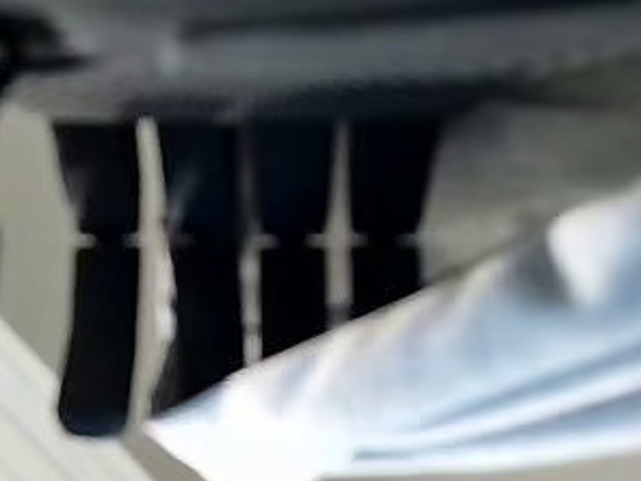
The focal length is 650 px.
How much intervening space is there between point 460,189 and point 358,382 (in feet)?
0.10

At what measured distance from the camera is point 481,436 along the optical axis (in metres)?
0.08

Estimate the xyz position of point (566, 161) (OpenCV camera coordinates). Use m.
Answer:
(0.030, -0.009, 0.082)

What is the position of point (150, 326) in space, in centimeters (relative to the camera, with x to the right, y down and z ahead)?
(-2.9, 1.5, 11.0)

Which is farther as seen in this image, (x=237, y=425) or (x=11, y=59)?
(x=237, y=425)

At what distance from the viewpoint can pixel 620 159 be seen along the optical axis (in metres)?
0.08

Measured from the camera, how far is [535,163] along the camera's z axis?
0.276 ft

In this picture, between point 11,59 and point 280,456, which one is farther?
point 280,456

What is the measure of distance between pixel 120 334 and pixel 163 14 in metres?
0.06

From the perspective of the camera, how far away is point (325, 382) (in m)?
0.08

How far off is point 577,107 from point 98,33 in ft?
0.18

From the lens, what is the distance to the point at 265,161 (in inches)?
3.70

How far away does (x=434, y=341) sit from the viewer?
7.7 centimetres

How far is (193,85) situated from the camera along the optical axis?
75mm

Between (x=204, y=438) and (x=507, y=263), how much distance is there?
50 millimetres

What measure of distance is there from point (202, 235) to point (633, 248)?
5.9cm

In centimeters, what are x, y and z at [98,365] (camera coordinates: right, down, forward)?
(-3.7, 2.1, 10.4)

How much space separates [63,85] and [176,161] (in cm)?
2.3

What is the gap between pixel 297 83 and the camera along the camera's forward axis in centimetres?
7.5

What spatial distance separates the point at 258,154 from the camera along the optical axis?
0.09 metres
